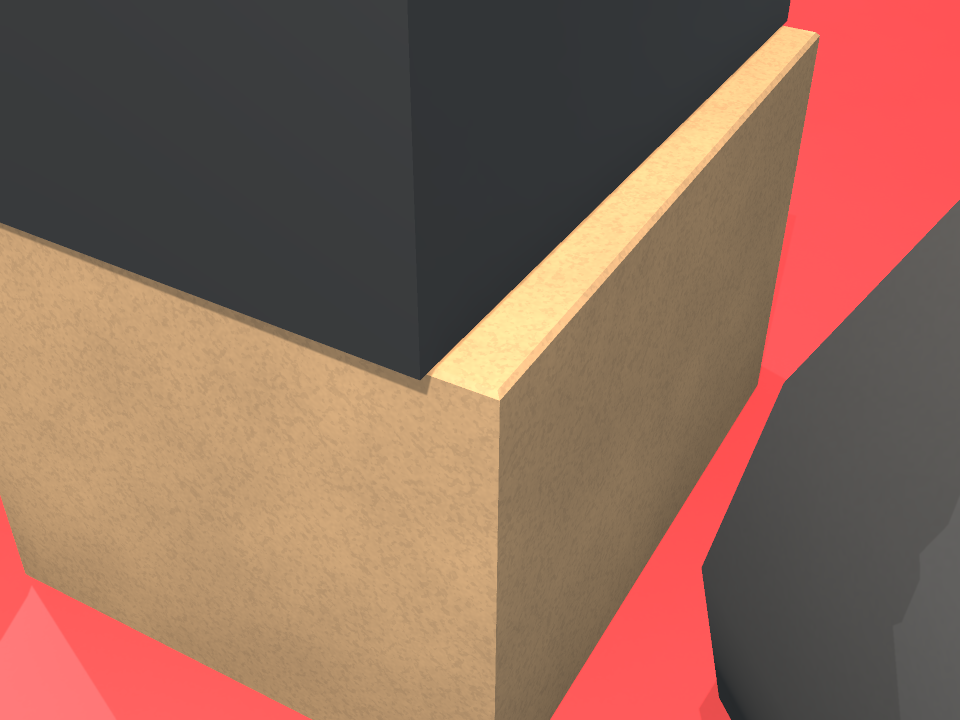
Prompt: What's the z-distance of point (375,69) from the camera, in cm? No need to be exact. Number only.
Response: 13

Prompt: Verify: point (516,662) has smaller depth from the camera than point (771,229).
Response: yes

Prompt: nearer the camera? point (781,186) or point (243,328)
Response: point (243,328)

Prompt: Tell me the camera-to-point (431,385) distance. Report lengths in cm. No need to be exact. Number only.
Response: 16

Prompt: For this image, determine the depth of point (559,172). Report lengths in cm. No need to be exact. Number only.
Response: 17

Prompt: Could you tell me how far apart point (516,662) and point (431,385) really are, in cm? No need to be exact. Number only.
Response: 6

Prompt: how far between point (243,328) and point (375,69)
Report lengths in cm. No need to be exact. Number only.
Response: 5

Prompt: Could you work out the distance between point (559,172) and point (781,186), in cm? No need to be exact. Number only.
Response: 10

